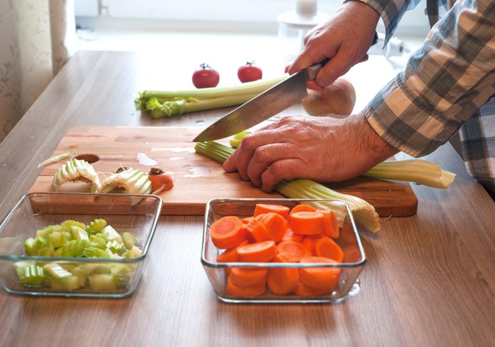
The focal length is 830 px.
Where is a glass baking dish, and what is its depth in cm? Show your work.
Position in the image: (247, 211)
Edge pixels: (202, 245), (365, 257)
Span in pixels = √((365 − 202)² + (257 − 245)²) = 163 px
Actual span ≈ 17.0 cm
Distance from the camera = focal length × actual span ÷ span in pixels = 830 × 17.0 ÷ 163 = 86.6 cm
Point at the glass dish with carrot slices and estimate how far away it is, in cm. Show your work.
Position in the image: (281, 249)
Edge pixels: (202, 246), (363, 254)
Span in pixels = √((363 − 202)² + (254 − 246)²) = 161 px
Actual span ≈ 16.7 cm
Distance from the camera = focal length × actual span ÷ span in pixels = 830 × 16.7 ÷ 161 = 86.1 cm
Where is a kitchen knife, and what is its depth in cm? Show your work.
Position in the image: (264, 104)
Edge pixels: (196, 142), (377, 38)
Span in pixels = √((377 − 196)² + (142 − 38)²) = 209 px
Actual span ≈ 29.5 cm
Distance from the camera = focal length × actual span ÷ span in pixels = 830 × 29.5 ÷ 209 = 117.2 cm
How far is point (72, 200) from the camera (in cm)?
96.9
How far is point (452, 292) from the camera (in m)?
0.876
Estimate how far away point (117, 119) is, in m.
1.293
